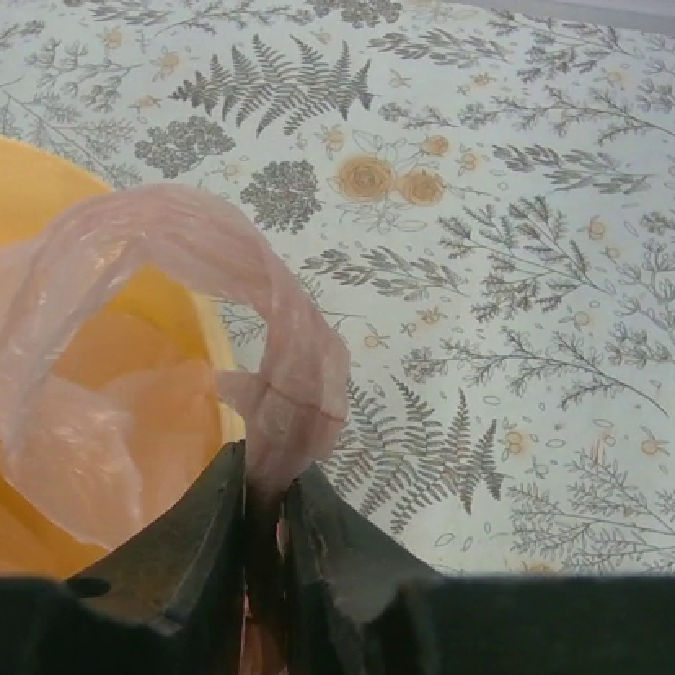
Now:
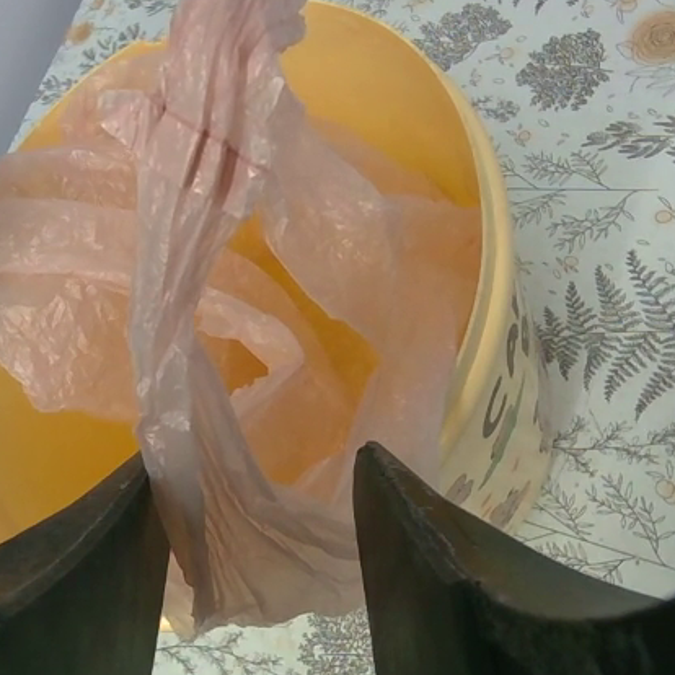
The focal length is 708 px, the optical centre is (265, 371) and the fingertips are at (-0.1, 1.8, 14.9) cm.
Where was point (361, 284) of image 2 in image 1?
[105, 495]
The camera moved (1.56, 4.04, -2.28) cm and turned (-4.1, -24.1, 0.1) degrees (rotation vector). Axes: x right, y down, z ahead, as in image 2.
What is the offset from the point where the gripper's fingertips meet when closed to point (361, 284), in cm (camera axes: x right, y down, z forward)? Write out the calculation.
Same point in image 1: (105, 495)
Lens distortion: small
Corrected for the turn = (105, 495) rotated by (4.1, 24.1, -0.1) degrees = (408, 442)
Disparity in y = 442 − 284 = 158 px
Pixels from centre = 442 − 371 = 71 px
Depth = (focal length × move down − pixels from centre × move ahead) ÷ disparity = (708 × 4.04 − 71 × (-2.28)) ÷ 158 = (2860.32 − (-161.88)) ÷ 158 = 3022.2 ÷ 158 = 19.1 cm
Right of the camera = (x − centre x) × depth ÷ focal length = (361 − 265) × 19.1 ÷ 708 = 2.6 cm
Down from the camera = (y − centre y) × depth ÷ focal length = (284 − 371) × 19.1 ÷ 708 = -2.3 cm
From the fingertips = (right, down, depth) − fingertips = (2.6, -2.3, 19.1) − (-0.1, 1.8, 14.9) = (2.7, -4.1, 4.2) cm
Between the fingers? no
